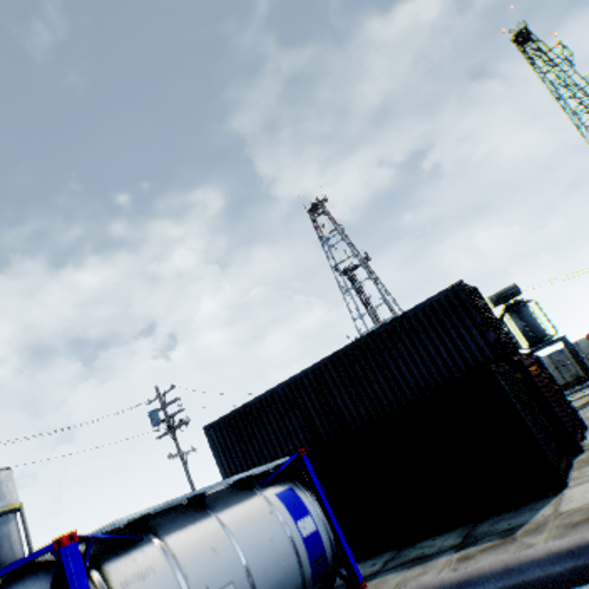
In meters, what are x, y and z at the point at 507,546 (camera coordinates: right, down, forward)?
(3.69, 4.53, 10.53)

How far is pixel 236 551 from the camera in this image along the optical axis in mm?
9265

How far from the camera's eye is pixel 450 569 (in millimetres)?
10557

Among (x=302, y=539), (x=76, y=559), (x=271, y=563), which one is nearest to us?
(x=76, y=559)

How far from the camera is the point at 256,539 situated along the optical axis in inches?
388

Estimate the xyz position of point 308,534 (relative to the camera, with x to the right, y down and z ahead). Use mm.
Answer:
(167, 4881, 11227)

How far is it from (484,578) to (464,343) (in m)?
18.5

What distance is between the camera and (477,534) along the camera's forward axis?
12.4 metres

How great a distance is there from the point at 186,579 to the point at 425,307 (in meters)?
13.4

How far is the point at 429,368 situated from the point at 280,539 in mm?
10217

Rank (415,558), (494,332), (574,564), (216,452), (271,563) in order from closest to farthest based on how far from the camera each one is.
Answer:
1. (574,564)
2. (271,563)
3. (415,558)
4. (494,332)
5. (216,452)

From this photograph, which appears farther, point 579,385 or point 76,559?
point 579,385

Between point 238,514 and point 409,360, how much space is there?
10.8 metres

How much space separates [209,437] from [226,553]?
14296mm

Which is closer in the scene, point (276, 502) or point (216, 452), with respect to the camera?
point (276, 502)

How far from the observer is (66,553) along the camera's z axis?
261 inches

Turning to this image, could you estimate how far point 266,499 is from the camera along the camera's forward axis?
11.0m

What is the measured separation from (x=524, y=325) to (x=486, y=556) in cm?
2554

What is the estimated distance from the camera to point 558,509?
11653mm

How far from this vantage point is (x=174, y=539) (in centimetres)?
850

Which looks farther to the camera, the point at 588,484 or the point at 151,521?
the point at 588,484

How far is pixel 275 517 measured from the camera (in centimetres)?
1069

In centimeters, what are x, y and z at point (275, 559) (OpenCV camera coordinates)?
(-45, 482, 996)
